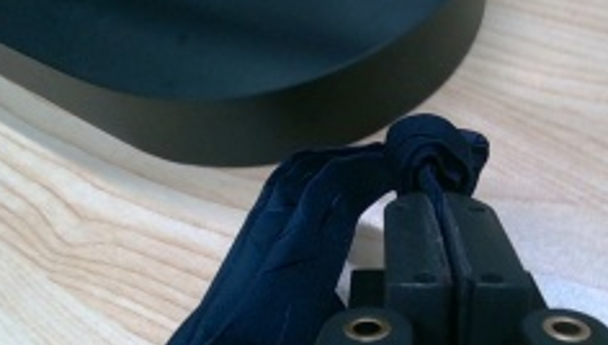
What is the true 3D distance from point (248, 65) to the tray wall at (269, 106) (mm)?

52 millimeters

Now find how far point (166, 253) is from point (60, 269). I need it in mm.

30 millimeters

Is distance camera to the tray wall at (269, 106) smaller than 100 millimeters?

no

